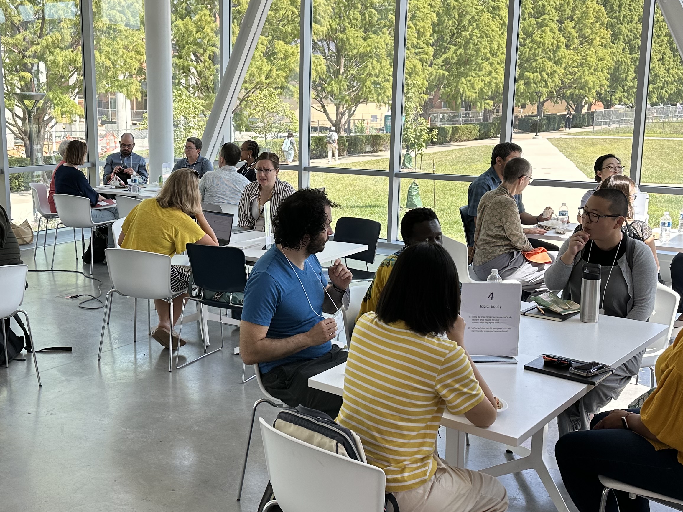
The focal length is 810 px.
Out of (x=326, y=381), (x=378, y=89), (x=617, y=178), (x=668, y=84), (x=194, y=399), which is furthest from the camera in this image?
(x=378, y=89)

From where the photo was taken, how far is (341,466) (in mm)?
2222

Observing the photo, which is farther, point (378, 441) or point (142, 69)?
point (142, 69)

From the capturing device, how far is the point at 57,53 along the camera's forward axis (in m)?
10.0

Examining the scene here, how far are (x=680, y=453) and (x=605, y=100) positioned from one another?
636 cm

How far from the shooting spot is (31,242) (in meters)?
9.57

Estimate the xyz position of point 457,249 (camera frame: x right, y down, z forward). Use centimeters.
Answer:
(77, -4, 557)

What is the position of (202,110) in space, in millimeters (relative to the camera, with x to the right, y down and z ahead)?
(-1966, -2045, 11261)

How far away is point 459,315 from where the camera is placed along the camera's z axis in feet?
9.64

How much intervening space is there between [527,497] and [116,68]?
8.83 meters

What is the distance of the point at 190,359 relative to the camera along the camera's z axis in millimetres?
5574

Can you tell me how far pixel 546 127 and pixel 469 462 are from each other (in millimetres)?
5500

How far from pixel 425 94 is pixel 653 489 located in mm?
7190

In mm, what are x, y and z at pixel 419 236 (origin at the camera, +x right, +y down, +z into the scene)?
(349, -90, 3766)

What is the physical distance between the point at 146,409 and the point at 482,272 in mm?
2462

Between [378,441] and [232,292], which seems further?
[232,292]

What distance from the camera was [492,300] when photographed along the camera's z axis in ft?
10.4

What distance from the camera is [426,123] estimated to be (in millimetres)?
9497

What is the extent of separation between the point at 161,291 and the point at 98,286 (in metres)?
2.61

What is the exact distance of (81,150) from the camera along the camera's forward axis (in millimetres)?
7925

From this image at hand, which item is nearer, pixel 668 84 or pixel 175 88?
pixel 668 84

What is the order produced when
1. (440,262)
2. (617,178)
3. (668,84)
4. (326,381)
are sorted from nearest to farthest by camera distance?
1. (440,262)
2. (326,381)
3. (617,178)
4. (668,84)

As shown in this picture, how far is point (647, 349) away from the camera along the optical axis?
13.0ft
